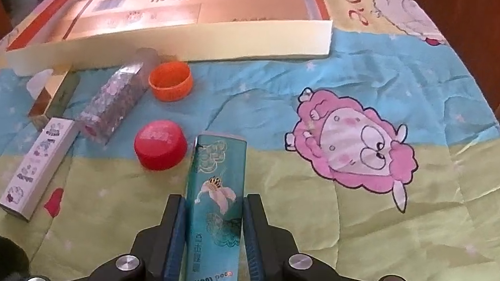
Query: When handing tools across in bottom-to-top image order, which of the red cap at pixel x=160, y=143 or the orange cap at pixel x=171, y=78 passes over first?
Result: the red cap
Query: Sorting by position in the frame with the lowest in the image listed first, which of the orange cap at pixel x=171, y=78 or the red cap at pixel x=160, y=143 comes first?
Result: the red cap
